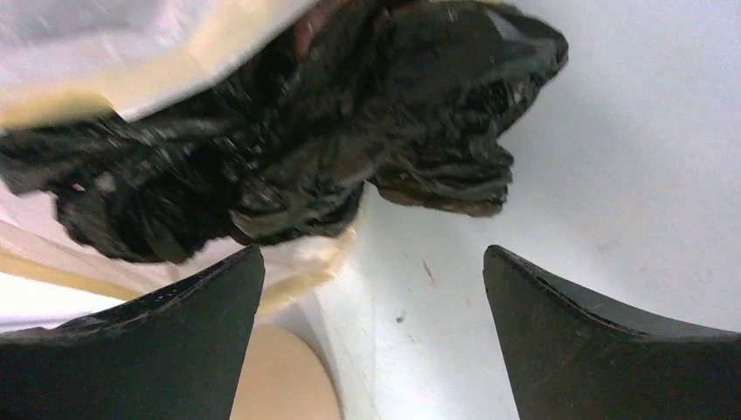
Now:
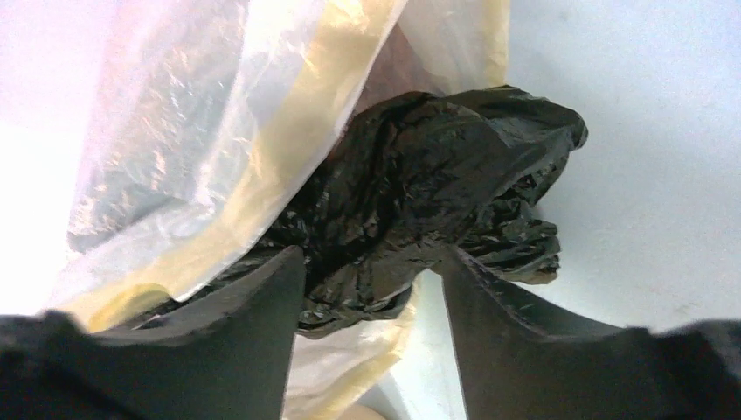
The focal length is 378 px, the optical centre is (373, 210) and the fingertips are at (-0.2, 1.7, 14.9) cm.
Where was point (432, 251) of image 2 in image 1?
[411, 128]
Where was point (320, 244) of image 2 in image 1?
[280, 128]
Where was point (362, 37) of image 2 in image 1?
out of view
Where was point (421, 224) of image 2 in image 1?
[404, 96]
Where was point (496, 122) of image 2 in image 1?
[492, 15]
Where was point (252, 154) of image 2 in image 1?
out of view
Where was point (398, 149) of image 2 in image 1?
[394, 20]
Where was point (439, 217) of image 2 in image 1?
[425, 89]
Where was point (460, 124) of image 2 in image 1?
[457, 7]
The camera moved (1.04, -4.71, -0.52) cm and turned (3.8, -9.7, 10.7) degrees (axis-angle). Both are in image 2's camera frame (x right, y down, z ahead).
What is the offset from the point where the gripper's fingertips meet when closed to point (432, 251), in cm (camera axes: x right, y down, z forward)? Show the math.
In image 1: (411, 128)
Lens distortion: small
With the camera's turn undone = (411, 128) rotated by (-3.8, 9.7, -10.7) degrees = (462, 140)
Disparity in y = 140 − 251 = -111 px
Pixels from centre = 140 − 210 = -70 px
Depth = (focal length × move down − pixels from centre × move ahead) / disparity = (378 × (-4.71) − (-70) × (-0.52)) / (-111) = (-1780.38 − 36.4) / (-111) = -1816.78 / (-111) = 16.4 cm
Right of the camera = (x − centre x) × depth / focal length = (432 − 373) × 16.4 / 378 = 2.6 cm
Down from the camera = (y − centre y) × depth / focal length = (251 − 210) × 16.4 / 378 = 1.8 cm
Offset = (right, down, depth) − fingertips = (2.6, 1.8, 16.4) − (-0.2, 1.7, 14.9) = (2.8, 0.1, 1.5) cm
Would closing now pinch that exact spot? maybe
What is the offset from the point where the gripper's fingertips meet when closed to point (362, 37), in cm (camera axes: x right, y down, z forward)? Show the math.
In image 1: out of view, so can't triangulate
Depth by eye ≈ 13.6 cm
Right of the camera = (x − centre x) × depth / focal length = (362 − 373) × 13.6 / 378 = -0.4 cm
Down from the camera = (y − centre y) × depth / focal length = (37 − 210) × 13.6 / 378 = -6.2 cm
Offset = (right, down, depth) − fingertips = (-0.4, -6.2, 13.6) − (-0.2, 1.7, 14.9) = (-0.2, -7.9, -1.3) cm
Would closing now pinch that exact spot? no
